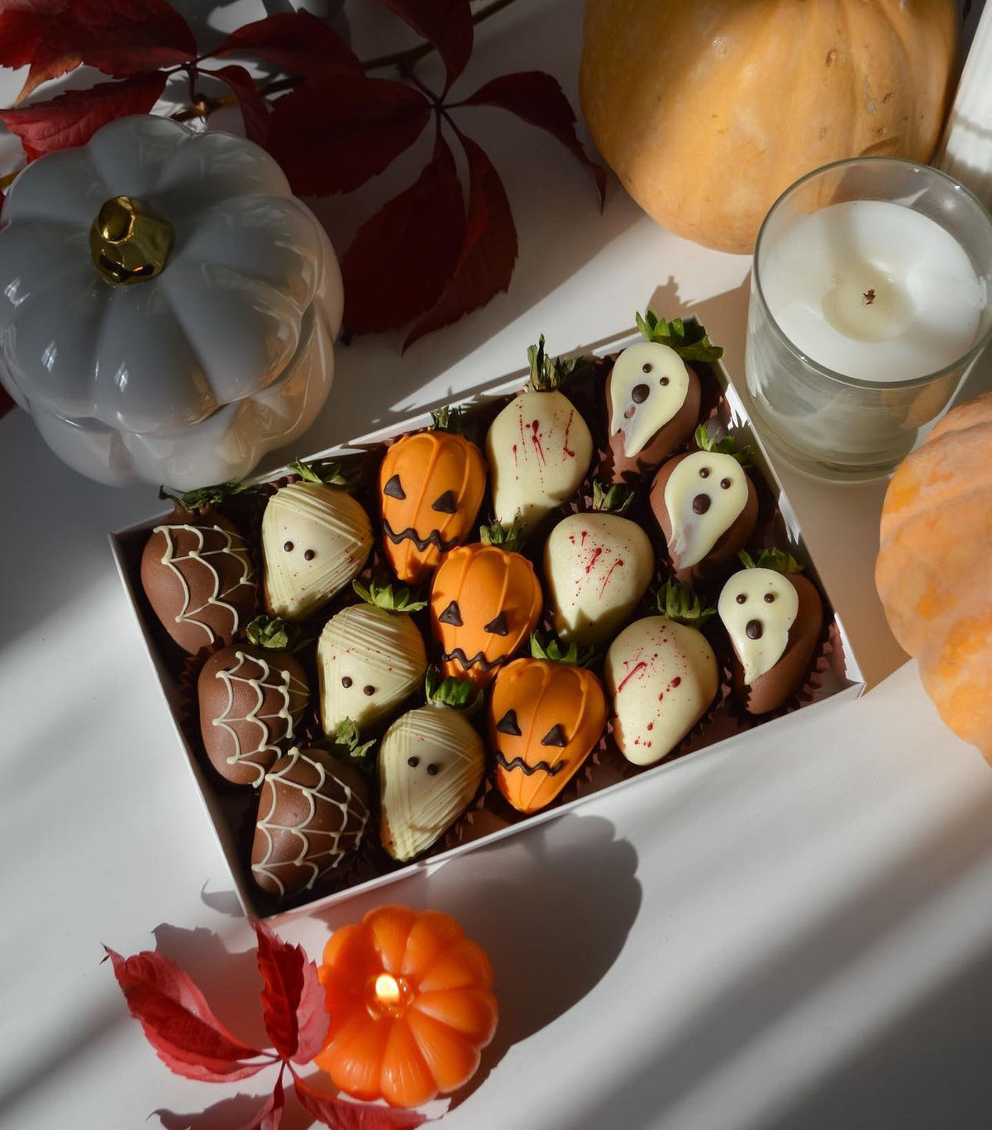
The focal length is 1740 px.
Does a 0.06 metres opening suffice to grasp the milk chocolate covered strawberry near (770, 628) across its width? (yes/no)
yes
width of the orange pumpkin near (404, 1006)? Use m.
around 0.059 metres
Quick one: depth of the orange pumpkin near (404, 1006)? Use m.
around 0.525 metres
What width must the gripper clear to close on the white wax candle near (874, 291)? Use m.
around 0.072 metres
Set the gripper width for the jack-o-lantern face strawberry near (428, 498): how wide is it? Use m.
around 0.034 metres
